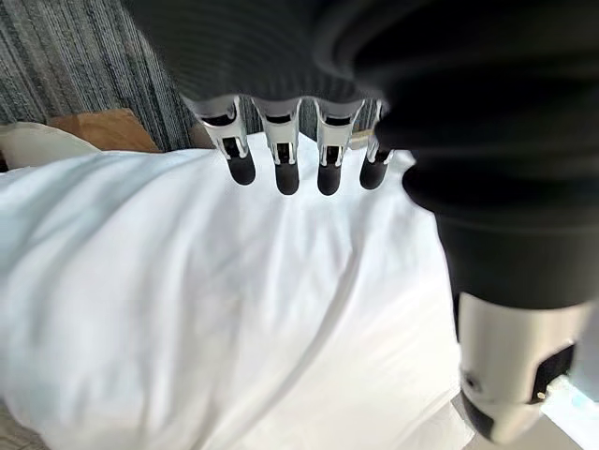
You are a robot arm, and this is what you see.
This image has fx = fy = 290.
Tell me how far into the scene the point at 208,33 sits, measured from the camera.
62 millimetres
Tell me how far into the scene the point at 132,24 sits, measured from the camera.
513 millimetres
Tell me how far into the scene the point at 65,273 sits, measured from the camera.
195 millimetres
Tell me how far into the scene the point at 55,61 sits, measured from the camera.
497 millimetres
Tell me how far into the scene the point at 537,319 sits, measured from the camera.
61 millimetres
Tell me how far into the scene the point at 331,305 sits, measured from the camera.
240 millimetres
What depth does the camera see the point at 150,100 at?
598 millimetres
